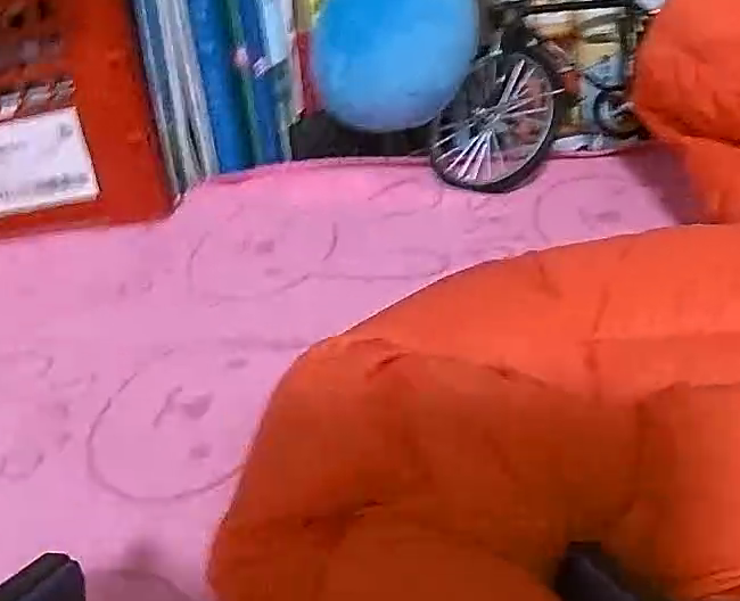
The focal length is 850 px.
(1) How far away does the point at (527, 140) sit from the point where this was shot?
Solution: 33.4 centimetres
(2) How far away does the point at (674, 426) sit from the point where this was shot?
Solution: 14.1 centimetres
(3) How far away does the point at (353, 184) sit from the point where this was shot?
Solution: 35.7 centimetres
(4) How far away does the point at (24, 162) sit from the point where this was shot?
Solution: 36.1 centimetres
